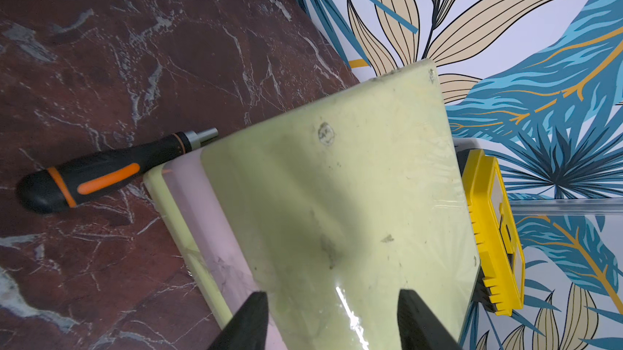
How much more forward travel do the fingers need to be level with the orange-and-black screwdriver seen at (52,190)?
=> ~8.9 cm
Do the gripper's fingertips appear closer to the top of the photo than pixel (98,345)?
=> Yes
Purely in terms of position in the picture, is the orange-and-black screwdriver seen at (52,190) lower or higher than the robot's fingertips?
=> Higher
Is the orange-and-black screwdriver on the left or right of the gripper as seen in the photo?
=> Left
